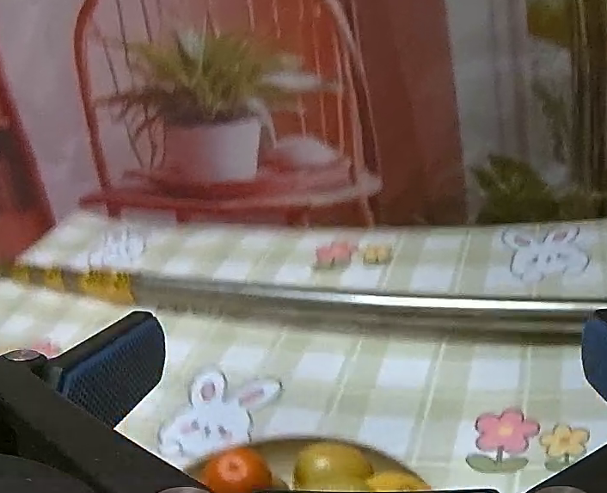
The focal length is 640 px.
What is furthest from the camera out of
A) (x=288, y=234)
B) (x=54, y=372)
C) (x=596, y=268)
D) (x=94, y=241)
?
(x=94, y=241)

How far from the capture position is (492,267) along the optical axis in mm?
565

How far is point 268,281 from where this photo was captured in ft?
2.039

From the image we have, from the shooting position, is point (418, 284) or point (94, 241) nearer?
point (418, 284)

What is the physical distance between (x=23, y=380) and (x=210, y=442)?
1.255 ft

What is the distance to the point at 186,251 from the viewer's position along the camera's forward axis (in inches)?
27.65

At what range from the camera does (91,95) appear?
2.923ft

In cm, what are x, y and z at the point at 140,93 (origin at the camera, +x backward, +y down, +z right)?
(-86.9, -20.9, -23.2)

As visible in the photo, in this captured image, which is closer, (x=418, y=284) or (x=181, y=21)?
(x=418, y=284)

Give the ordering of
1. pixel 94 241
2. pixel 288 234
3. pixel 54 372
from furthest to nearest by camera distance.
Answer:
pixel 94 241, pixel 288 234, pixel 54 372

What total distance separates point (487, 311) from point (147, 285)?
1.044ft

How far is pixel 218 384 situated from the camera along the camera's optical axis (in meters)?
0.503

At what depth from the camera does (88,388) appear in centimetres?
10.4

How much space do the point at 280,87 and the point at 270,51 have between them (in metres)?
0.049

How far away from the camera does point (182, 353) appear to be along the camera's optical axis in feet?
1.788

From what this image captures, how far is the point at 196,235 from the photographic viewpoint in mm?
739

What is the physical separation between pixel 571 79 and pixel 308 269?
0.395 meters

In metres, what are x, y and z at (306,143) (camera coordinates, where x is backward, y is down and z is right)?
(-0.850, -0.136, 0.003)

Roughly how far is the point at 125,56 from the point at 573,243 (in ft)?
2.060

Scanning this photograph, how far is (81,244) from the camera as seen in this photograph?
77.3 centimetres

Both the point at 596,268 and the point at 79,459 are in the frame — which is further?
the point at 596,268

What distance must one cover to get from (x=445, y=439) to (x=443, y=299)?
4.82 inches

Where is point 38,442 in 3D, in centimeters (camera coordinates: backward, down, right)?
(-7.5, 2.6, -3.4)
